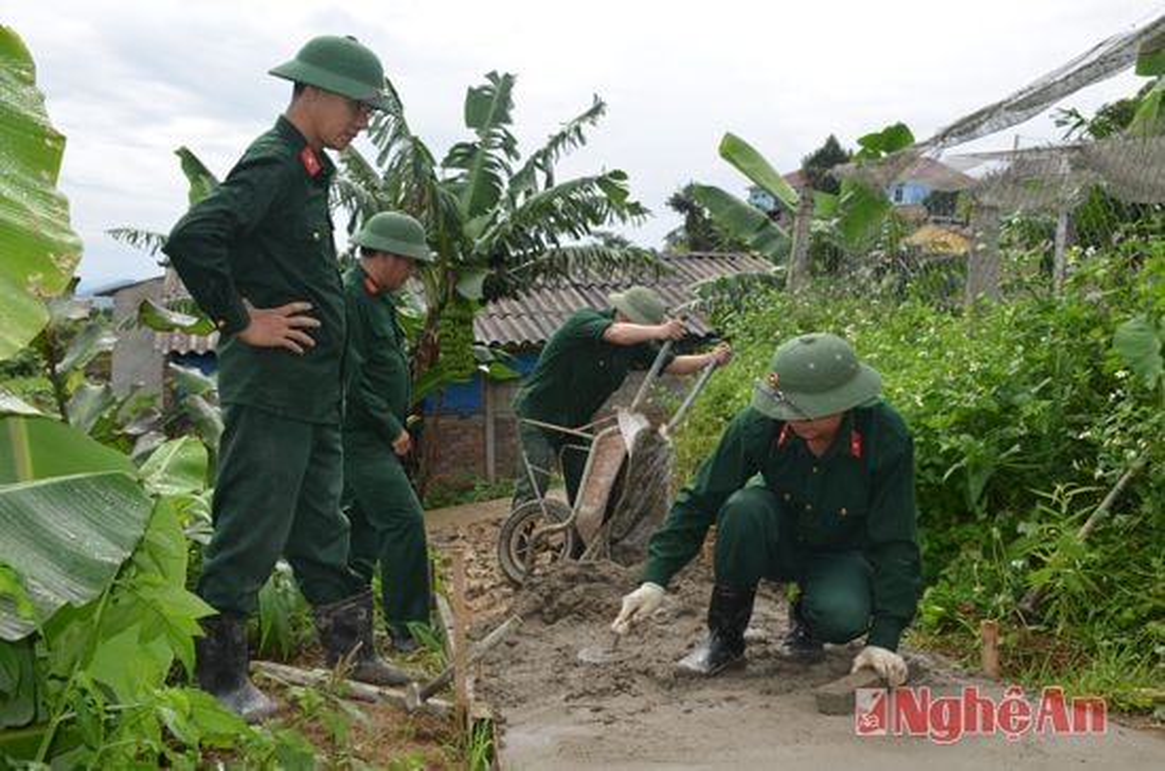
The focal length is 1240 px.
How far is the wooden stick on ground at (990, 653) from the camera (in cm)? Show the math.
Edge pixels: (989, 619), (990, 679)
Actual size: about 21.2 cm
Size in pixels = sqrt((990 - 989)^2 + (679 - 619)^2) = 60 px
Depth = focal length * actual size / size in pixels = 1240 * 21.2 / 60 = 438.1 cm
